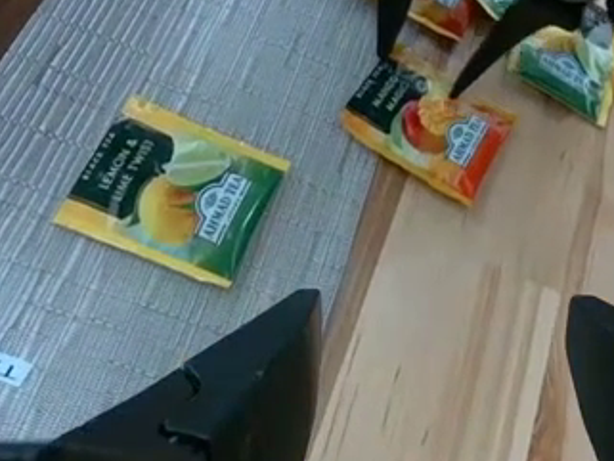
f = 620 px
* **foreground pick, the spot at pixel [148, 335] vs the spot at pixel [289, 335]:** spot at pixel [289, 335]
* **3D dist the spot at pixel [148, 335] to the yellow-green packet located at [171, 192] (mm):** 61
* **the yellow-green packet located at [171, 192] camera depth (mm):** 276
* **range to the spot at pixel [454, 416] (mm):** 258
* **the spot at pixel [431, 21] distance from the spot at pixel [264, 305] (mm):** 175
